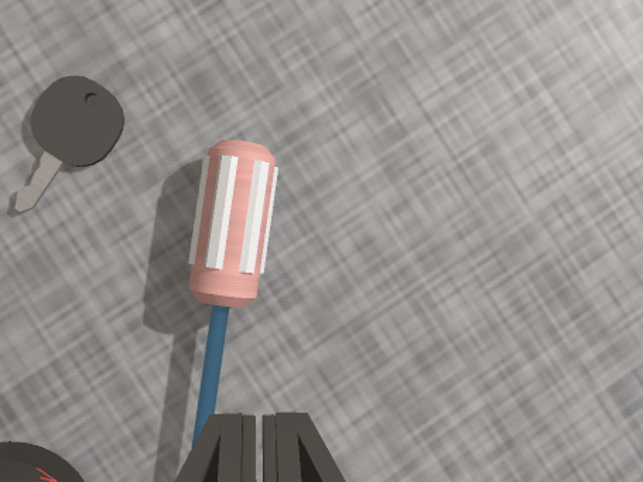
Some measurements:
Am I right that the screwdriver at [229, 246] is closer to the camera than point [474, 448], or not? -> yes
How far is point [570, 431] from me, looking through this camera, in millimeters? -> 214
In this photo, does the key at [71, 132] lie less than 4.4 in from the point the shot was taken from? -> no
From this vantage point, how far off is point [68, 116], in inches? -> 7.4
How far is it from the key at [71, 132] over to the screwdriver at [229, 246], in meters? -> 0.059
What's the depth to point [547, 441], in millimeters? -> 213
